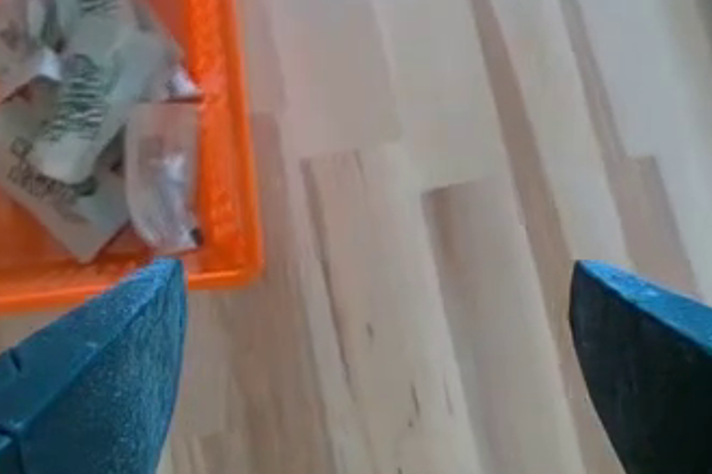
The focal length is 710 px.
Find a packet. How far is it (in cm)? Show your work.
Location: (163, 124)
Edge pixels: (126, 179), (194, 177)
Span in pixels = √((194 − 126)² + (179 − 177)²) = 68 px
Physical span ≈ 2.5 cm
Distance = focal length × physical span ÷ span in pixels = 710 × 2.5 ÷ 68 = 26.1 cm
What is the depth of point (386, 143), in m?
0.297
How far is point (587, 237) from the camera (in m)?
0.306
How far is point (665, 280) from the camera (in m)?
0.309
